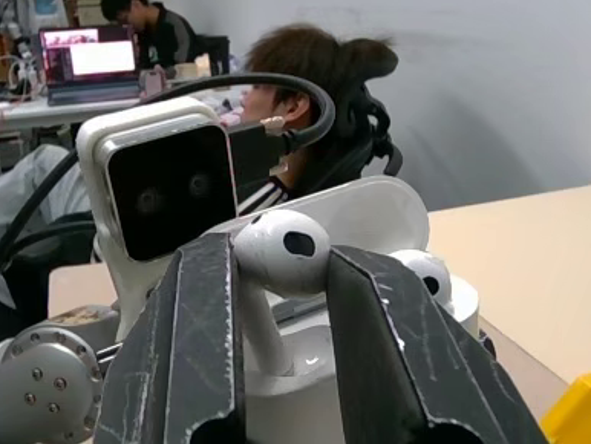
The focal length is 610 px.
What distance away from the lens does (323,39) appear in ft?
3.484

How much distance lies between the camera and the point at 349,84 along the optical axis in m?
1.068

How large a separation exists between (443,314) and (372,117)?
107.7 centimetres

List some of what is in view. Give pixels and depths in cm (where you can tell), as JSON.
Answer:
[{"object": "table", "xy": [567, 262]}, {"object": "earbuds", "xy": [284, 247], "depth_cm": 9.9}]

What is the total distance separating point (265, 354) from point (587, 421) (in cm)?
30.1

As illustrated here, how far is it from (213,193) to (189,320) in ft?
0.435

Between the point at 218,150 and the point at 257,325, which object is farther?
the point at 218,150

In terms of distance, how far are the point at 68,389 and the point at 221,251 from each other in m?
0.191

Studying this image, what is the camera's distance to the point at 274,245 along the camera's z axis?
9.7 centimetres

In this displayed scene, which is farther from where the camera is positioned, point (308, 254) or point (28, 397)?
point (28, 397)

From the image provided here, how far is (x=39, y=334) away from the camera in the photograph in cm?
25.3

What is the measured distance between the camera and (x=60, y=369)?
24.5cm

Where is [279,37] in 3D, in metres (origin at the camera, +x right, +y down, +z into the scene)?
(-0.030, -0.329, 1.081)

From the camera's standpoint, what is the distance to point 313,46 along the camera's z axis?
105.6 cm

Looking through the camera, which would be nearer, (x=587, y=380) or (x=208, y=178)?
(x=208, y=178)

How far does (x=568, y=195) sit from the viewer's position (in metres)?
0.892

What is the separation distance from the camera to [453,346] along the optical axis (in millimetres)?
70

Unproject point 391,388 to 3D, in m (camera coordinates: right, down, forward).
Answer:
(0.010, 0.018, 0.067)
